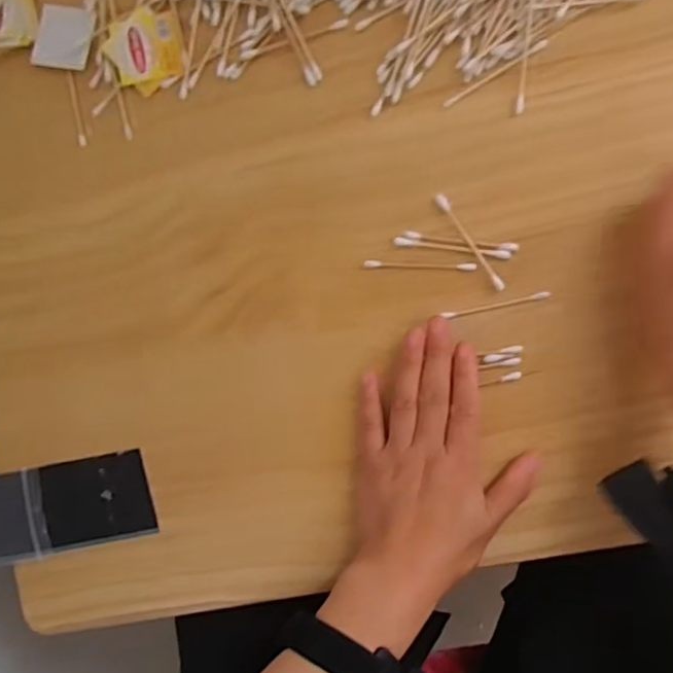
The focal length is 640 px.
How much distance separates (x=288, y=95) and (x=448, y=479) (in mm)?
266

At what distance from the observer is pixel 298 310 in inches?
16.93

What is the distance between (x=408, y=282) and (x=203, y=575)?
0.243 m

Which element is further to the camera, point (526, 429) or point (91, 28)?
point (91, 28)

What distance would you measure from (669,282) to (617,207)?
0.259 ft

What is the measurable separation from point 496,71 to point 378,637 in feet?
1.133

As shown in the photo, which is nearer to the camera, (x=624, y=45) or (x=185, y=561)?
(x=624, y=45)

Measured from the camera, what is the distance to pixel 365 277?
42.1 centimetres

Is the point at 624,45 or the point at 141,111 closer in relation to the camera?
the point at 624,45

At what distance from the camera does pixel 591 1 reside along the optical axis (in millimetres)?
398

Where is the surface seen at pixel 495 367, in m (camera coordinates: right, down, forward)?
(0.100, 0.020, 0.399)

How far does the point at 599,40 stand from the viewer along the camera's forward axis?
39.8cm

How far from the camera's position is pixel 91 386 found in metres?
0.445

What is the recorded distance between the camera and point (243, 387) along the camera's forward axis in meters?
0.433

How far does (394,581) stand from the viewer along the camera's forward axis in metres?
0.355

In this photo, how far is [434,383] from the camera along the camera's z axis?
39.0 cm

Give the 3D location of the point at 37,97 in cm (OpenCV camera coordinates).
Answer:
(-20.1, -16.0, 46.6)

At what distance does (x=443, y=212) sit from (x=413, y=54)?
9.9 cm

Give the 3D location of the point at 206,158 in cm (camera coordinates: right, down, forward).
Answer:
(-8.5, -11.6, 44.6)

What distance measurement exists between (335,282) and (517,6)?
19.9 centimetres

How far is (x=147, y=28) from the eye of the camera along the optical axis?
452 millimetres
